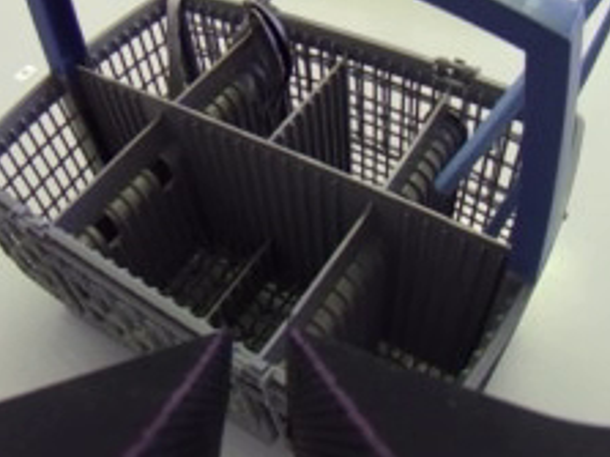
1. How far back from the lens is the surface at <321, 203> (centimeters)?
around 23.4 centimeters
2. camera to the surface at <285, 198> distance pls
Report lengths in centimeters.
around 24.4 centimeters
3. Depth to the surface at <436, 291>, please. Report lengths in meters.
around 0.230 meters
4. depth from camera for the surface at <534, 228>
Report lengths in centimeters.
around 16.6 centimeters
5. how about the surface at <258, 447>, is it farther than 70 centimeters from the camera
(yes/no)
no
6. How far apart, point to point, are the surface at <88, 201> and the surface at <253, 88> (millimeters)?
around 95 millimeters
